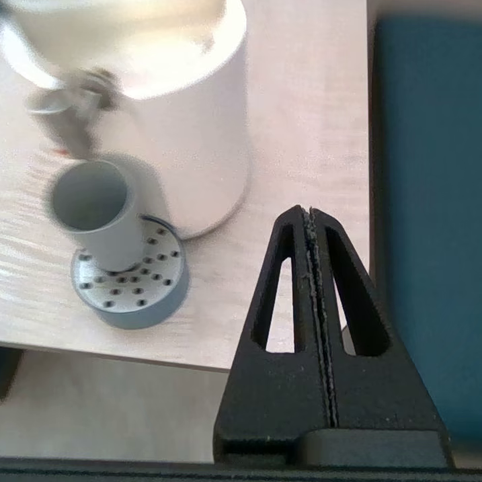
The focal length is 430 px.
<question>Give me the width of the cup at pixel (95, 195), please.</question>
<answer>0.074 meters</answer>
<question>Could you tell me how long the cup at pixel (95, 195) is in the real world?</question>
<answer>0.106 meters</answer>
